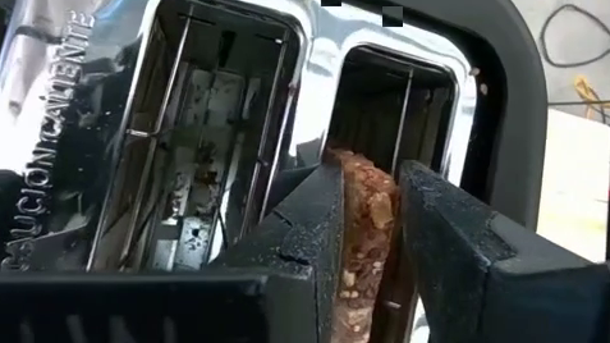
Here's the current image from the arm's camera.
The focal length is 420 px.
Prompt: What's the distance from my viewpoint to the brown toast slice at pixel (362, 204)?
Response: approximately 11 centimeters

